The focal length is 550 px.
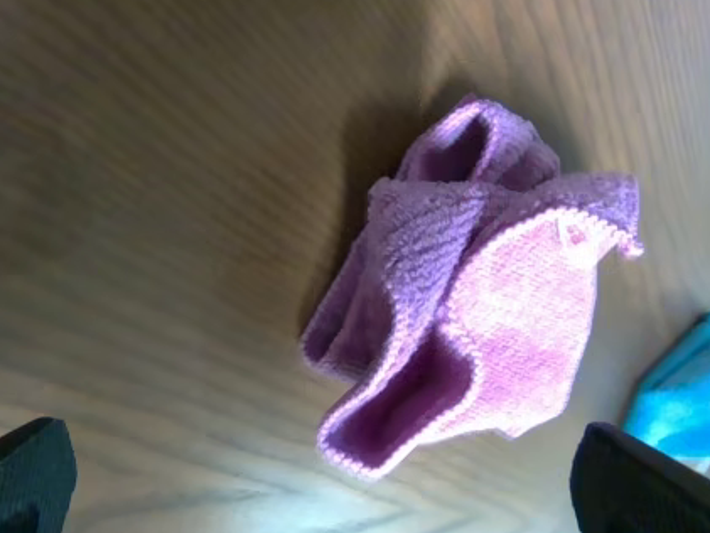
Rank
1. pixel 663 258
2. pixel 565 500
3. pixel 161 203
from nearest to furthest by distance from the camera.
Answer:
pixel 161 203 → pixel 663 258 → pixel 565 500

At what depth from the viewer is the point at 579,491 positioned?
9.7 centimetres

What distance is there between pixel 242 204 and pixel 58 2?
0.217ft

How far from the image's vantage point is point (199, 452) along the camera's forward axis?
0.178 m

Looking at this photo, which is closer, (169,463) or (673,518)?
(673,518)

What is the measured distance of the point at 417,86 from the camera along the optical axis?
18.2 centimetres

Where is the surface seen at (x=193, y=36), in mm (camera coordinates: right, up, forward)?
(-39, 55, 127)

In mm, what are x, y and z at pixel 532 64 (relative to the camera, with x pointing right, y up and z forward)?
(70, 80, 219)

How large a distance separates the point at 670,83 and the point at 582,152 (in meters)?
0.086

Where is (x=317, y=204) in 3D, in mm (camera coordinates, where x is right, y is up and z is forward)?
(-12, 19, 172)

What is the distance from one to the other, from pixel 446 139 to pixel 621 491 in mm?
124

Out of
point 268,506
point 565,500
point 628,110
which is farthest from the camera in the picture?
point 565,500

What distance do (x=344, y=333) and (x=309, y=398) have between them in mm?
40

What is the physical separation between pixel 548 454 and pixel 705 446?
6.47 inches

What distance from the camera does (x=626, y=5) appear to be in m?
0.250

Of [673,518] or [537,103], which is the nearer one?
[673,518]

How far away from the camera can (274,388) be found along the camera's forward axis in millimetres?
190

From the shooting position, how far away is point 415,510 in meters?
0.298

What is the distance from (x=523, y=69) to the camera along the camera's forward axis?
217mm

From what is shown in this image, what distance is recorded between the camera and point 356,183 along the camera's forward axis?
0.180 meters

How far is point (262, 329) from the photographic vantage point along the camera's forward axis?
0.176 m

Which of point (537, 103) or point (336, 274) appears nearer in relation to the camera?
point (336, 274)
